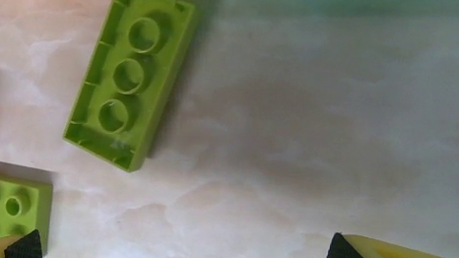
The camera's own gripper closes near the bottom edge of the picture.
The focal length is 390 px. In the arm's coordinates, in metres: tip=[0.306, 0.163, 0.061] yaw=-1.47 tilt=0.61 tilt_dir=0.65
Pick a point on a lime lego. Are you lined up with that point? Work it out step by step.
Lime lego: at (129, 86)
Where the gripper would land if lowered vertically: (229, 212)
Offset right in the image ≈ -0.034 m
Offset up in the image ≈ 0.047 m
Image right, in the arm's axes = (cos(yaw), sin(yaw)) = (cos(-1.47), sin(-1.47)) = (0.101, -0.995)
Image up, in the arm's axes = (-sin(yaw), cos(yaw)) = (0.995, 0.101)
Move = offset right × image right + offset up × image up = -0.034 × (0.101, -0.995) + 0.047 × (0.995, 0.101) = (0.043, 0.039) m
New position = tip + move = (0.306, 0.163) + (0.043, 0.039) = (0.349, 0.202) m
Distance to move = √(0.043² + 0.039²) = 0.058 m
Lined up (within 0.02 m)? 0.058 ≥ 0.02, so no
